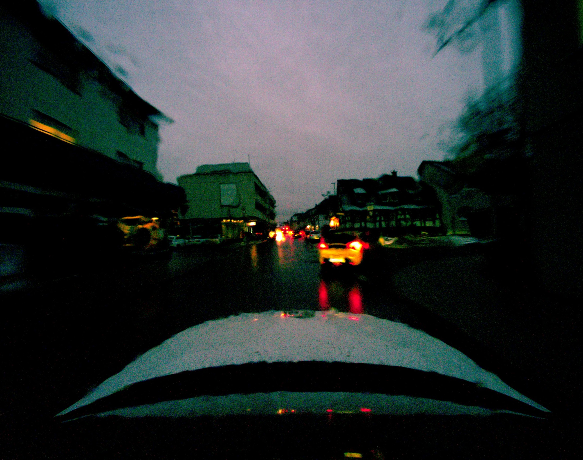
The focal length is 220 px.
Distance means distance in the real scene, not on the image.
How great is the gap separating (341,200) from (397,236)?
8566 mm

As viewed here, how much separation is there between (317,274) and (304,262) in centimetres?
255

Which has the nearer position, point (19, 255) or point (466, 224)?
point (19, 255)

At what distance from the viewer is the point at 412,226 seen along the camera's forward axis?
26.7m

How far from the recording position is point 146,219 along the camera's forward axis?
11847 mm

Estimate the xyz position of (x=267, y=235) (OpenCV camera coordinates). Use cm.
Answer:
(-593, 134, 4569)

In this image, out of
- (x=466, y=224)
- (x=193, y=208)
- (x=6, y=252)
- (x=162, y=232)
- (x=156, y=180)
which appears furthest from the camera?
(x=193, y=208)

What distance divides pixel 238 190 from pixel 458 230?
31.3 meters

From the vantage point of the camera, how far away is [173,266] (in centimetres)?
1024

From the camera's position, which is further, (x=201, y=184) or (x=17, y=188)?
(x=201, y=184)

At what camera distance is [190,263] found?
11.3 m

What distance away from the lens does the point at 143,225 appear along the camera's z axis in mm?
11798

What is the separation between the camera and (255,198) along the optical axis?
36.8 meters

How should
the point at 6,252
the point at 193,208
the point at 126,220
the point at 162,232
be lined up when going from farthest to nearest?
the point at 193,208
the point at 162,232
the point at 126,220
the point at 6,252

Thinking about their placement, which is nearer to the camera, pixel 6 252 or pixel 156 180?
pixel 6 252

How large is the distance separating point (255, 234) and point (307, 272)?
3833cm

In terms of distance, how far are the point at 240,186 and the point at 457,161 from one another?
112 feet

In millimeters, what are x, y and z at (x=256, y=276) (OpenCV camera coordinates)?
(-1311, 1571, 7321)

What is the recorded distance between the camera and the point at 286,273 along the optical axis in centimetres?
768

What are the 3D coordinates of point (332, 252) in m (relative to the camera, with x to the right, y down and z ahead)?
(1.30, 0.85, 7.74)

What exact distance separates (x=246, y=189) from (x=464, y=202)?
30082 millimetres

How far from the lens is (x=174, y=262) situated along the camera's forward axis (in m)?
11.7

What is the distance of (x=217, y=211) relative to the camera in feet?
119
